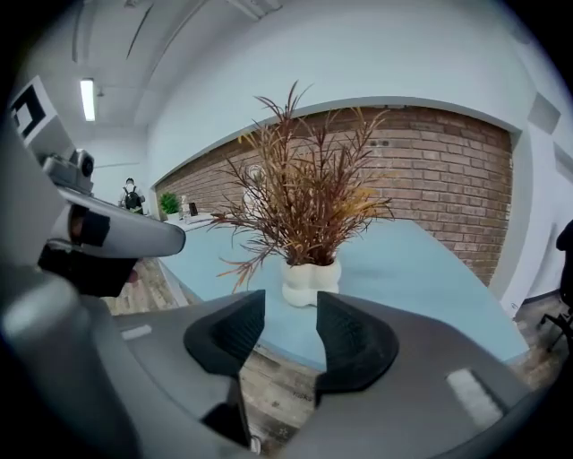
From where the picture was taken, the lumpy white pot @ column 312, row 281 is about 6.8 inches away.
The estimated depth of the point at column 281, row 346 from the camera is 5.2 inches.
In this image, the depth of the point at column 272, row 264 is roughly 12.8 inches.
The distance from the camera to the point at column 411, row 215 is 24.1 inches.
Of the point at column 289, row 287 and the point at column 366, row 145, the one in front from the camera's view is the point at column 289, row 287.
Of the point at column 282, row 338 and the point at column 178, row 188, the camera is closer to the point at column 282, row 338.
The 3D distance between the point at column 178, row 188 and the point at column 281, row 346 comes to 97.5 inches.
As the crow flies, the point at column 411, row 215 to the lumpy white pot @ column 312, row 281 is 32.1 inches.
